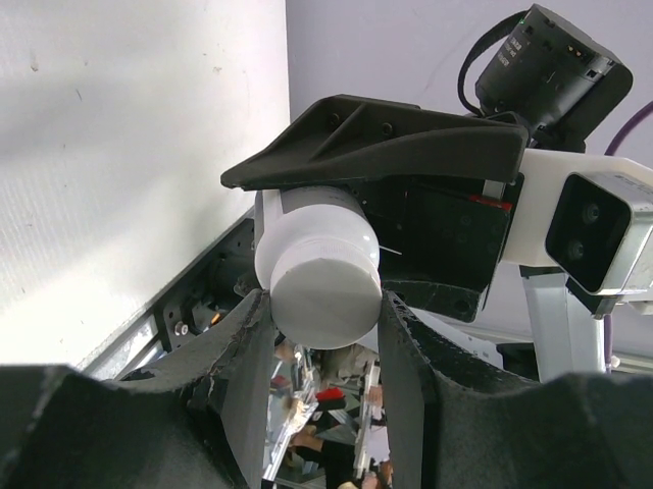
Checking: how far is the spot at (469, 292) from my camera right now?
19.8 centimetres.
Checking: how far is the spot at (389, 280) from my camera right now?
20.3 centimetres.
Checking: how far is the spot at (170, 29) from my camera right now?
32.0 centimetres.
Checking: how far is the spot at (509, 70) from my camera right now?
22.5 centimetres.
